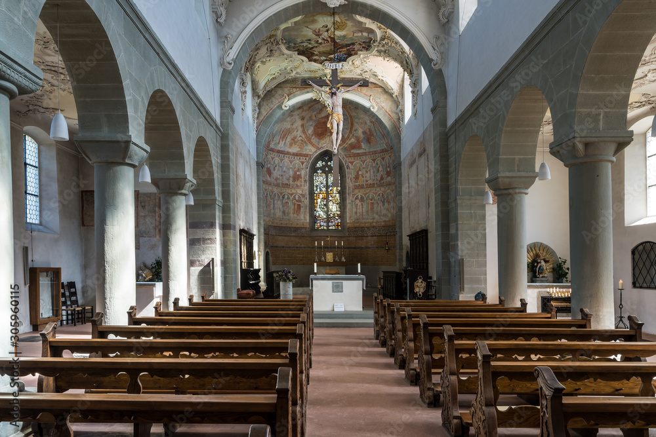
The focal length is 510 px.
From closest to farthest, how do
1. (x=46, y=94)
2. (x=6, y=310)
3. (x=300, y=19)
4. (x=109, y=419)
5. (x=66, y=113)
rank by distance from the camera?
(x=109, y=419) → (x=6, y=310) → (x=46, y=94) → (x=66, y=113) → (x=300, y=19)

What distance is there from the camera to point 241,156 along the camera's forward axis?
16203 mm

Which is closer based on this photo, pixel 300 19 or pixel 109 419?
pixel 109 419

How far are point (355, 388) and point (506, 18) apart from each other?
22.9 ft

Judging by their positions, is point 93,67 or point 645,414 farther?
point 93,67

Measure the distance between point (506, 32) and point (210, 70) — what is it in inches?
273

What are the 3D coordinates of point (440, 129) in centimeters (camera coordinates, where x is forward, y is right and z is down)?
(1312, 292, -231)

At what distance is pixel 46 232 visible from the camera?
42.7ft

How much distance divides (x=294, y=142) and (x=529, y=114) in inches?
602

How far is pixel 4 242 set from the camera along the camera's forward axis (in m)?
3.59

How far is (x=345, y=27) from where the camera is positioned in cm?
1608

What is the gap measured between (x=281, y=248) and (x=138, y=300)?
10673mm

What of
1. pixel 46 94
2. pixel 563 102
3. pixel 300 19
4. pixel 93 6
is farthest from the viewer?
pixel 300 19

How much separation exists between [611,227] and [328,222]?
18.3 metres

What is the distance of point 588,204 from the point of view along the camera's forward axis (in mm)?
6168

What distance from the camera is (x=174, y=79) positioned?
9016 millimetres

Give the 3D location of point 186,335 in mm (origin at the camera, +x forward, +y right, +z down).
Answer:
(4941, -1382, 1148)

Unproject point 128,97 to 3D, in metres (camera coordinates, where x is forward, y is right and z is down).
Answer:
(6.52, -2.57, -1.56)

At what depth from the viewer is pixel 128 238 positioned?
646cm

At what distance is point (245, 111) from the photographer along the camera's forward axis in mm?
17609

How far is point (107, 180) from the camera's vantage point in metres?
6.38

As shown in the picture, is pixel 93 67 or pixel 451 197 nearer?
pixel 93 67

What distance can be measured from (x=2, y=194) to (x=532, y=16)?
24.7ft
